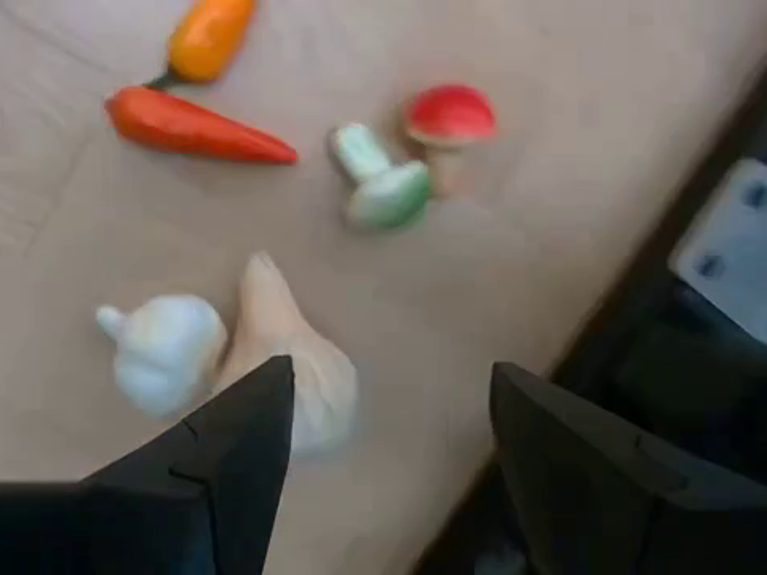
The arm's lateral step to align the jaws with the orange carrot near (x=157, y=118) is 2.5 in to the left.
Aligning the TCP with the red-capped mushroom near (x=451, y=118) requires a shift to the right.
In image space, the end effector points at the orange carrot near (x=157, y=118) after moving up.
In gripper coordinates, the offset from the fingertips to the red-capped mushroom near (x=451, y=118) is 0.8 in to the right, 2.0 in up and 2.4 in forward.
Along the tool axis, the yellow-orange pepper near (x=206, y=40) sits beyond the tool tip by 2.3 in.
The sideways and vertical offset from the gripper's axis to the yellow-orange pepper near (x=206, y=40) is 1.9 in to the left and 2.8 in up.
